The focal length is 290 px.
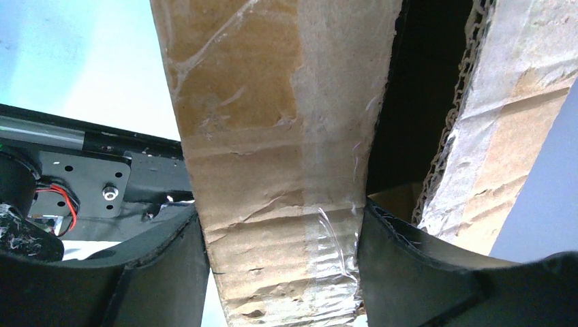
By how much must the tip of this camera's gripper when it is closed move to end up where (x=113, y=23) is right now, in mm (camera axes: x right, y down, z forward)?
(-141, -132, 85)

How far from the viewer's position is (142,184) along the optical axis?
0.31 meters

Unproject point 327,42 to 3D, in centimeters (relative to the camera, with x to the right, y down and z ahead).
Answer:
(1.0, -3.2, 7.7)

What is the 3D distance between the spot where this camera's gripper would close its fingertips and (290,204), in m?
0.05

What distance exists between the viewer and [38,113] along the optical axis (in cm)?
24.3

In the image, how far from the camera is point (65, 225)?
0.29 meters

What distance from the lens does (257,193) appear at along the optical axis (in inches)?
3.86

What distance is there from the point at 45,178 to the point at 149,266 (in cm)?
26.9

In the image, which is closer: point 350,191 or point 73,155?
point 350,191

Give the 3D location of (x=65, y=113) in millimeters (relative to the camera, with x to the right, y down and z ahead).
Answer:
(-196, -44, 251)

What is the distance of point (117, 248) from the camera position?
3.22 inches

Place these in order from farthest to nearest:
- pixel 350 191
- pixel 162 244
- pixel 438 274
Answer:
pixel 350 191 > pixel 162 244 > pixel 438 274

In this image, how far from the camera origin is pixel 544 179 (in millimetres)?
680

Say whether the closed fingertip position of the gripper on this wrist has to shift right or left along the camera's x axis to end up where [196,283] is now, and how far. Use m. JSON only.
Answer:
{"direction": "left", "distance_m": 0.032}

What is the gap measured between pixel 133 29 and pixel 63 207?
18.3cm

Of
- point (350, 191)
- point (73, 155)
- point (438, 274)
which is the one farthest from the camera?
point (73, 155)

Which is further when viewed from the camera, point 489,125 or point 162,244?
point 489,125

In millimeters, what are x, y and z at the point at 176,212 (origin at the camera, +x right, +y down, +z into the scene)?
(-135, 57, 346)

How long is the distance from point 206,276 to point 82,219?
0.829ft

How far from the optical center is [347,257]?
0.399 feet

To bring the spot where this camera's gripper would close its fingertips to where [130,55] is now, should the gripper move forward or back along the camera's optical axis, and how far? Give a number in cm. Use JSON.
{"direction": "forward", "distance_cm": 10.2}

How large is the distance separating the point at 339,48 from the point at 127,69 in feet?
0.80

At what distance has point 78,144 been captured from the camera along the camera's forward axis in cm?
26.5

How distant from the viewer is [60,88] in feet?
0.79

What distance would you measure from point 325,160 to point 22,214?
0.24m

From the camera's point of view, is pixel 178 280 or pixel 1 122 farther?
pixel 1 122

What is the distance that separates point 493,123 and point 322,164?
0.07 m
